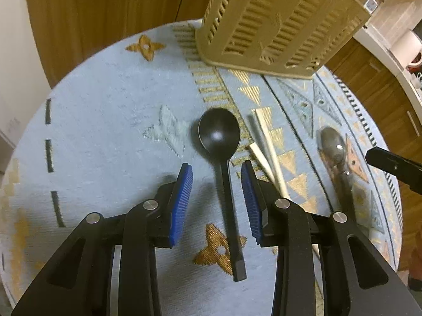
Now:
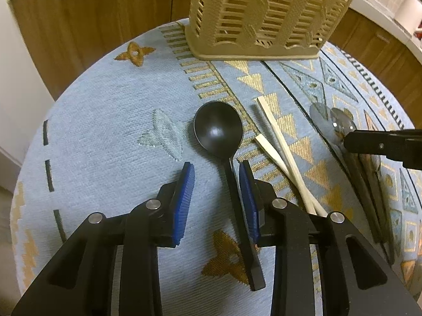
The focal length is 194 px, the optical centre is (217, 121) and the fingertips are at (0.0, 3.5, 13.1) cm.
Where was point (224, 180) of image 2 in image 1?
[219, 179]
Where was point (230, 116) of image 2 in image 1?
[230, 122]
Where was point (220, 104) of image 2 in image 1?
[222, 110]
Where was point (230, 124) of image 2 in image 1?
[230, 130]
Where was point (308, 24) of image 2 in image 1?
[310, 49]
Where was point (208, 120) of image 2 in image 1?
[211, 123]
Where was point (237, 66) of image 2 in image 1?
[240, 77]
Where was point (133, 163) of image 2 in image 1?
[138, 153]
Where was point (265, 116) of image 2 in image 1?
[260, 127]
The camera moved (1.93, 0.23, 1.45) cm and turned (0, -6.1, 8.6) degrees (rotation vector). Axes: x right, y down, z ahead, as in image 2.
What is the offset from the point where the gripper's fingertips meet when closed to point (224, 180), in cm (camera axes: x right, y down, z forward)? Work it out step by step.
In image 1: (219, 179)
Lens distortion: small
Without the rotation = (219, 179) rotated by (0, 6.1, -8.6) degrees = (248, 177)
Disparity in x = 248 - 224 = 24 px
Pixels from centre = 248 - 217 = 31 px
Depth = (focal length * move right - pixels from centre * move ahead) / disparity = (194 * 1.93 - 31 * 1.45) / 24 = (374.42 - 44.95) / 24 = 329.47 / 24 = 13.7 cm
Right of the camera ≈ 0.5 cm
Down from the camera ≈ 4.4 cm
Offset = (right, down, depth) - fingertips = (0.5, 4.4, 13.7) - (0.0, 3.5, 13.1) = (0.5, 0.9, 0.6) cm
Would closing now pinch that exact spot? maybe
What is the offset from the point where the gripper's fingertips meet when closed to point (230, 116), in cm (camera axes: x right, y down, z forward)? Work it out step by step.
In image 1: (230, 122)
Lens distortion: small
Without the rotation = (230, 122) rotated by (0, 6.1, -8.6) degrees = (251, 118)
Disparity in x = 251 - 230 = 21 px
Pixels from centre = 251 - 217 = 34 px
Depth = (focal length * move right - pixels from centre * move ahead) / disparity = (194 * 1.93 - 34 * 1.45) / 21 = (374.42 - 49.3) / 21 = 325.12 / 21 = 15.5 cm
Right of the camera = (x - centre x) * depth / focal length = (230 - 217) * 15.5 / 194 = 1.0 cm
Down from the camera = (y - centre y) * depth / focal length = (116 - 121) * 15.5 / 194 = -0.4 cm
Offset = (right, down, depth) - fingertips = (1.0, -0.4, 15.5) - (0.0, 3.5, 13.1) = (1.0, -3.9, 2.4) cm
Would closing now pinch that exact spot? no
